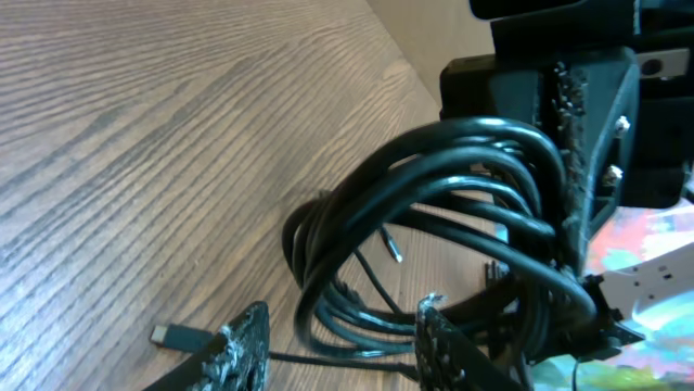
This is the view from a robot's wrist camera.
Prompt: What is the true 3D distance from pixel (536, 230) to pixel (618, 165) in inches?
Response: 2.7 inches

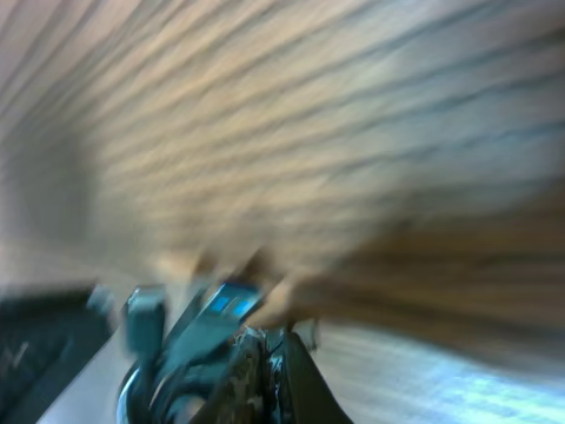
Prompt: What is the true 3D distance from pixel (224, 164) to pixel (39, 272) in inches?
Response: 6.7 inches

